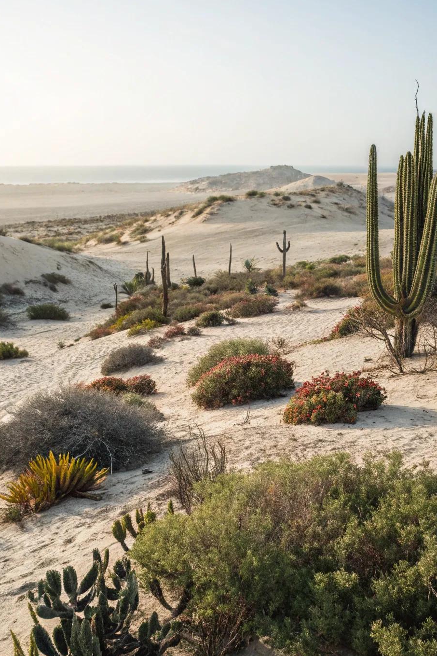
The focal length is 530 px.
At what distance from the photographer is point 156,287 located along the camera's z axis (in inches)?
1069

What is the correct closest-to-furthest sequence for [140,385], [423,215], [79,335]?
[423,215]
[140,385]
[79,335]

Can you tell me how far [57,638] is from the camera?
3.17m

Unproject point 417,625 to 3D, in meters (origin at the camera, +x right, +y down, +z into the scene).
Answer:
(1.08, 1.62, 2.90)

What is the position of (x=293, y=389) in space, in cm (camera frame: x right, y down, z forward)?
(140, 115, 1001)

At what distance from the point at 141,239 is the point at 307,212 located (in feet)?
50.8

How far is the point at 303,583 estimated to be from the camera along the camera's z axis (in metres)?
3.18

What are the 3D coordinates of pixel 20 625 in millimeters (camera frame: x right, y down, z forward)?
(-1458, 2196, 3897)

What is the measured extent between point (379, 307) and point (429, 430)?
12.6ft

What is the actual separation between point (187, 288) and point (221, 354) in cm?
1433

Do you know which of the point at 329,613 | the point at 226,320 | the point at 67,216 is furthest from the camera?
the point at 67,216

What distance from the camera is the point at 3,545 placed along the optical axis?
5300mm

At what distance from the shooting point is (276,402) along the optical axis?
364 inches

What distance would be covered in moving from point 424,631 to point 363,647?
32cm

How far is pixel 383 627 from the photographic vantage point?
9.22ft

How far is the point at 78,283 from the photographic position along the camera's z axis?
3140cm

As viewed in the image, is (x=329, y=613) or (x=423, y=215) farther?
(x=423, y=215)

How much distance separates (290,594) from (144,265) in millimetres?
36038

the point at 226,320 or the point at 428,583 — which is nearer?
the point at 428,583

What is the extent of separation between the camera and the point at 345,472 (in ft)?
13.7

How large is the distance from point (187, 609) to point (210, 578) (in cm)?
42

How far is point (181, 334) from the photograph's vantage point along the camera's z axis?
16.4 metres

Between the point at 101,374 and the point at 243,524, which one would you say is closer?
the point at 243,524
